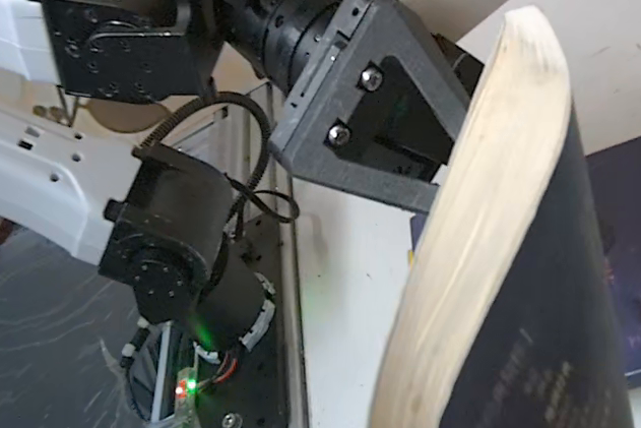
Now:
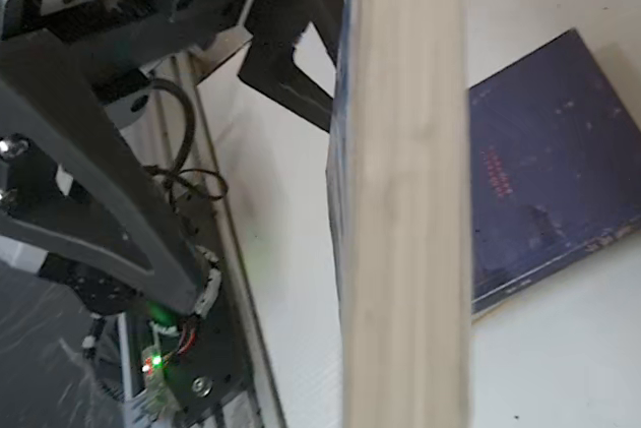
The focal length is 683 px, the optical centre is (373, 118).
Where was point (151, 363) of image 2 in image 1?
[186, 387]
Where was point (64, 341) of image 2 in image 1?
[105, 344]
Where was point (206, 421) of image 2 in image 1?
out of view
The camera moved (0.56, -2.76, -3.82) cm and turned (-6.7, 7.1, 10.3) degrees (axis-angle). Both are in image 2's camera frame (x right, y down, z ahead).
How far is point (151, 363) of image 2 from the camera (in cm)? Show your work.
In image 1: (186, 387)
Lens distortion: small, but non-square pixels can throw off triangulation
Estimated depth ≈ 53.4 cm
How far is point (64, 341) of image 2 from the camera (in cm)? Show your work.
In image 1: (105, 344)
Lens distortion: small, but non-square pixels can throw off triangulation
Estimated depth ≈ 60.8 cm
